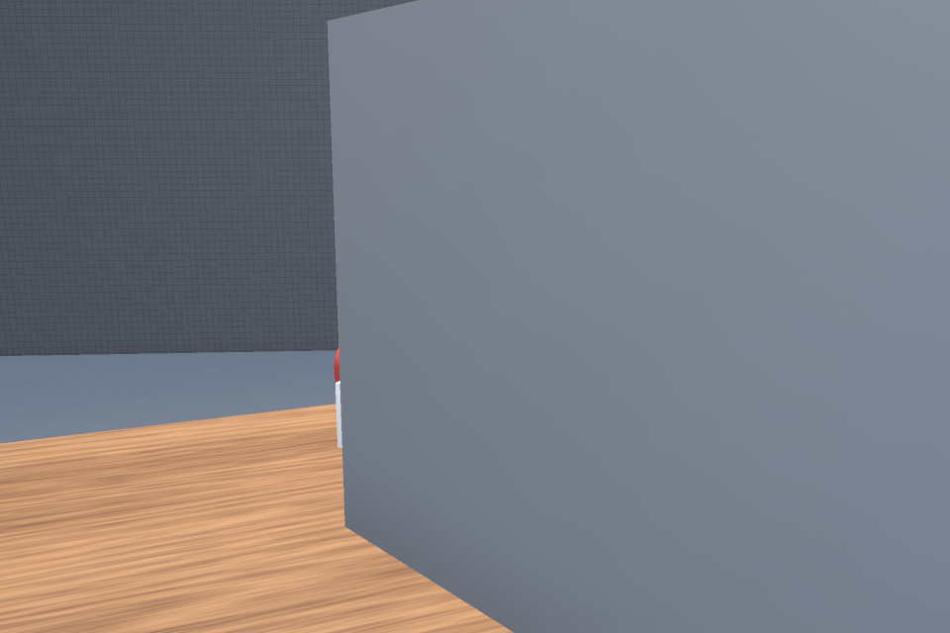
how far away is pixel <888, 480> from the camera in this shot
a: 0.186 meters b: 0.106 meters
a
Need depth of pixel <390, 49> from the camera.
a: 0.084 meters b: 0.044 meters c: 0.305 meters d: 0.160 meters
c
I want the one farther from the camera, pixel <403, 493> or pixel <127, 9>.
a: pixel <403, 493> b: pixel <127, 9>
b
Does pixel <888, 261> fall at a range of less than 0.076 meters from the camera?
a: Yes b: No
b
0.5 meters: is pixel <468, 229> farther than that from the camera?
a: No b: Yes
a
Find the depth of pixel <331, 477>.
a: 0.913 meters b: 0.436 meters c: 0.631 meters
b
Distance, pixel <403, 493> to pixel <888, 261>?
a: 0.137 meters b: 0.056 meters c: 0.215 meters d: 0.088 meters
c
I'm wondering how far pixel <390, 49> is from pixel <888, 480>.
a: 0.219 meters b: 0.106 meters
a
